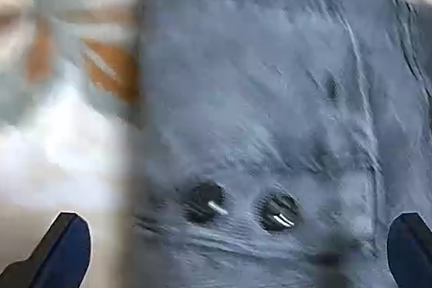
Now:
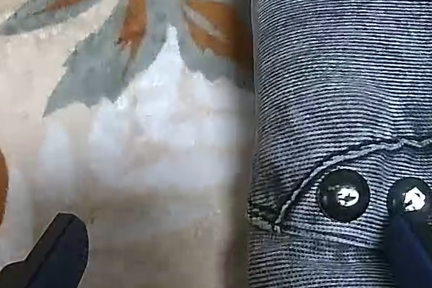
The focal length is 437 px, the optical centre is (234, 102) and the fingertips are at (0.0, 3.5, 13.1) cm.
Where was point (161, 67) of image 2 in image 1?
[60, 100]
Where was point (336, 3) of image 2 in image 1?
[217, 51]
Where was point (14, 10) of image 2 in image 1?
out of view
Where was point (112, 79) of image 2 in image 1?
[17, 108]
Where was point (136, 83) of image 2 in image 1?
[38, 113]
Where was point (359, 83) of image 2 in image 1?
[233, 116]
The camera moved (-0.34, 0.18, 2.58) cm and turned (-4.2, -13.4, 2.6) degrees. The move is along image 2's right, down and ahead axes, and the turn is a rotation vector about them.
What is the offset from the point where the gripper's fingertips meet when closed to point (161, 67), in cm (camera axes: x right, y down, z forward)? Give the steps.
In image 1: (60, 100)
Lens distortion: too large to triangulate
Depth: about 18.5 cm
Right of the camera = (x - centre x) * depth / focal length = (161 - 234) * 18.5 / 437 = -3.1 cm
Down from the camera = (y - centre y) * depth / focal length = (67 - 102) * 18.5 / 437 = -1.5 cm
Offset = (right, down, depth) - fingertips = (-3.1, -1.5, 18.5) - (0.0, 3.5, 13.1) = (-3.1, -5.0, 5.4) cm
If I closed now, would that point be between the fingertips? no
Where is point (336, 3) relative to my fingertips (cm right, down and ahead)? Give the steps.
In image 1: (217, 51)
Lens distortion: too large to triangulate
Depth: about 13.6 cm
Right of the camera: about 3.3 cm
Down from the camera: about -3.2 cm
Offset = (right, down, depth) - fingertips = (3.3, -3.2, 13.6) - (0.0, 3.5, 13.1) = (3.3, -6.7, 0.5) cm
If I closed now, would that point be between the fingertips? no
